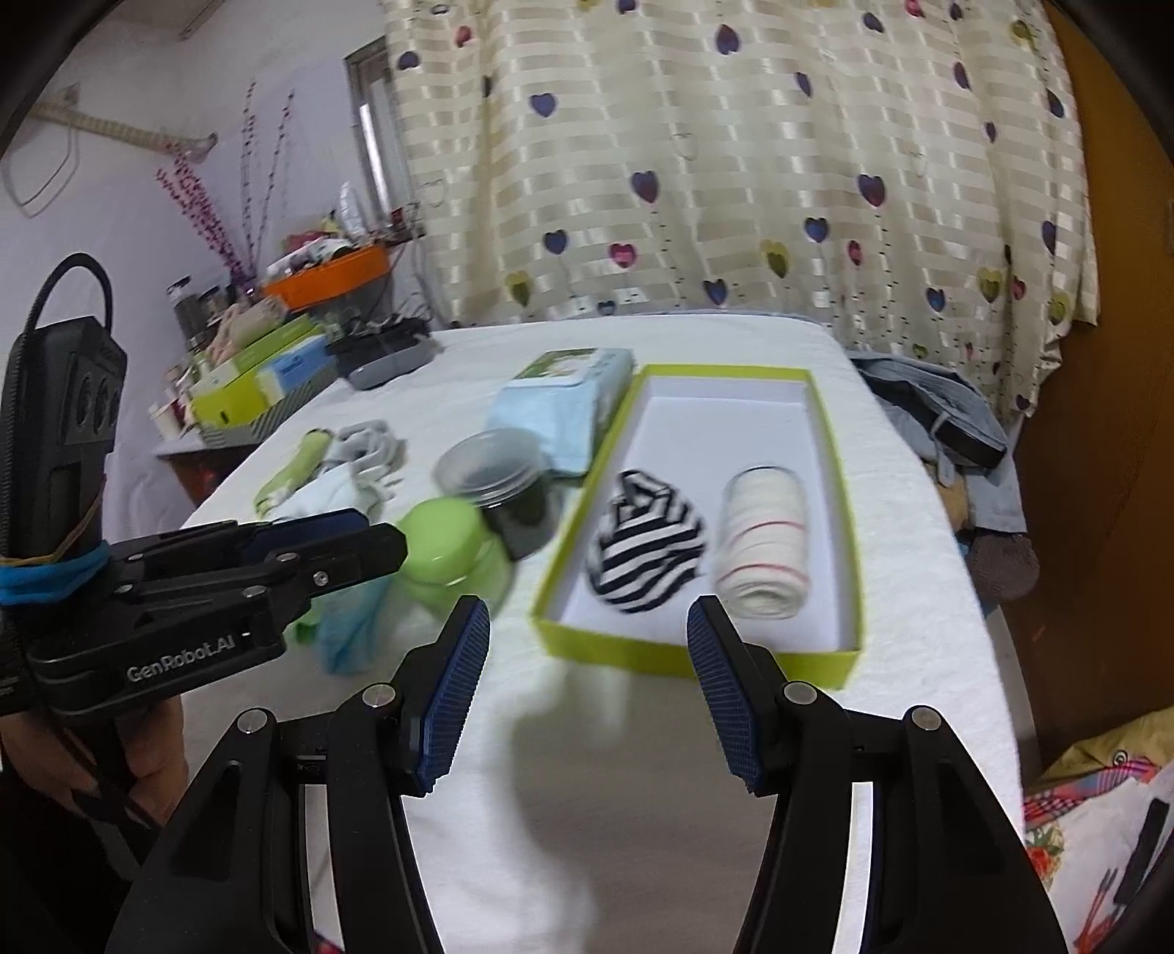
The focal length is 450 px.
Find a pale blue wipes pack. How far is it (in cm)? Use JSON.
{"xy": [566, 412], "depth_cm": 30.8}
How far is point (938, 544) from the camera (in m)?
0.219
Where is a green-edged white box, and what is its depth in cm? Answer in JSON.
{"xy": [837, 514], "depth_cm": 23.5}
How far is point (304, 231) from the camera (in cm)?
75.9
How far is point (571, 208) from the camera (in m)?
0.684
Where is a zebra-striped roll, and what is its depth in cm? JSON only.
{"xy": [646, 547], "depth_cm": 22.3}
